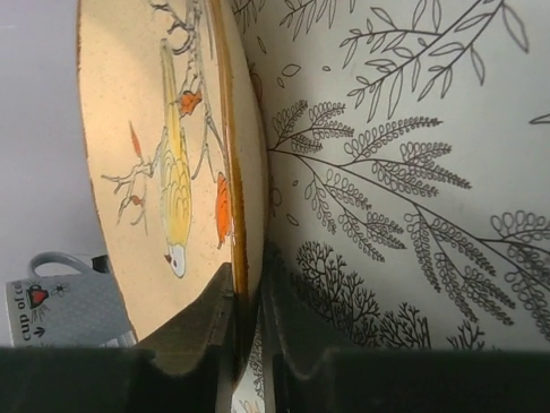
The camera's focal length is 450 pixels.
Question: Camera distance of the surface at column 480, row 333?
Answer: about 8.8 centimeters

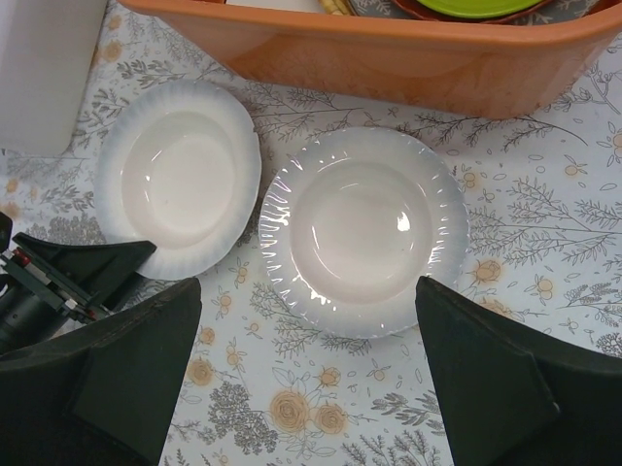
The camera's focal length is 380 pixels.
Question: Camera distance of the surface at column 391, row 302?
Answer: about 32.0 centimeters

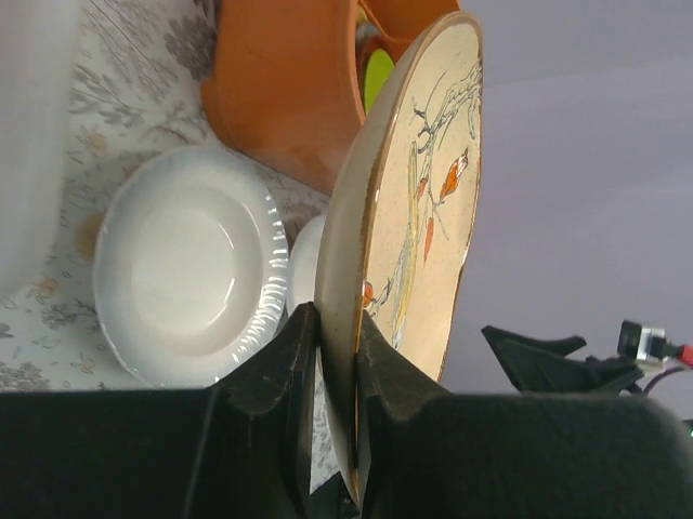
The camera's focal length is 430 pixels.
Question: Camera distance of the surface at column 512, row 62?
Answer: about 82.1 centimeters

